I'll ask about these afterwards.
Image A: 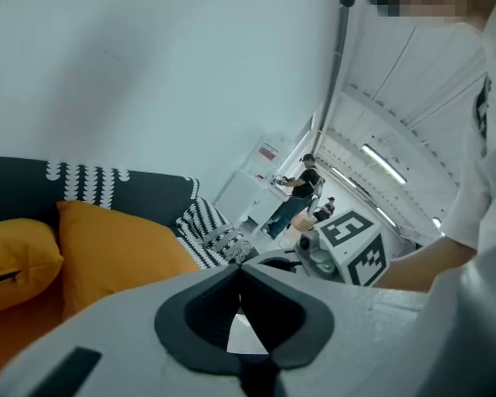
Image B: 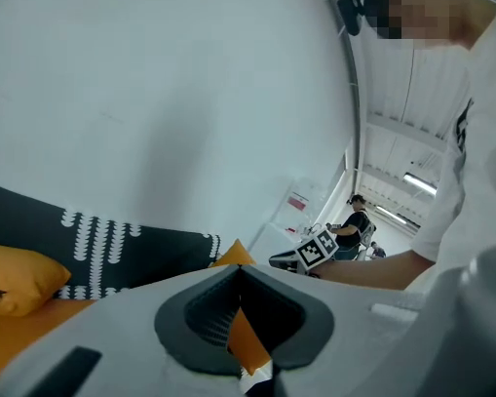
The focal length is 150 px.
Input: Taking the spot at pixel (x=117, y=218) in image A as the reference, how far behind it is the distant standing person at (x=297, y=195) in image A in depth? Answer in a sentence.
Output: The depth offset of the distant standing person at (x=297, y=195) in image A relative to the spot at pixel (x=117, y=218) in image A is 215.2 centimetres.
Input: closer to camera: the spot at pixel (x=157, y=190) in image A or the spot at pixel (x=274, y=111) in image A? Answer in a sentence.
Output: Comparing how far the spot at pixel (x=157, y=190) in image A and the spot at pixel (x=274, y=111) in image A are from the camera, the nearer is the spot at pixel (x=157, y=190) in image A.
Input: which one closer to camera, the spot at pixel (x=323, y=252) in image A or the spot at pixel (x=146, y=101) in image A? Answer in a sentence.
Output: Between the spot at pixel (x=323, y=252) in image A and the spot at pixel (x=146, y=101) in image A, the one that comes first in depth is the spot at pixel (x=323, y=252) in image A.
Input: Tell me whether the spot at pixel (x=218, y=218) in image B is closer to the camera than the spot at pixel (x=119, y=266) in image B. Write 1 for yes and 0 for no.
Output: 0
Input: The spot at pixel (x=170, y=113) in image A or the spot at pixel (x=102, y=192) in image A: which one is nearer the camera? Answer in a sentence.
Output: In the depth comparison of the spot at pixel (x=170, y=113) in image A and the spot at pixel (x=102, y=192) in image A, the closer one is the spot at pixel (x=102, y=192) in image A.
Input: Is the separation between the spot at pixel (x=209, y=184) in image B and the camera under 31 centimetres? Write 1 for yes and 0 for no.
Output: 0
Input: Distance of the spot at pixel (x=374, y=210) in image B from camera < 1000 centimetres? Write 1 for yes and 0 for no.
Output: 1
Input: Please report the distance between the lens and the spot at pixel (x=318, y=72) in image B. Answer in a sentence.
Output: The scene depth at the spot at pixel (x=318, y=72) in image B is 90.6 centimetres.
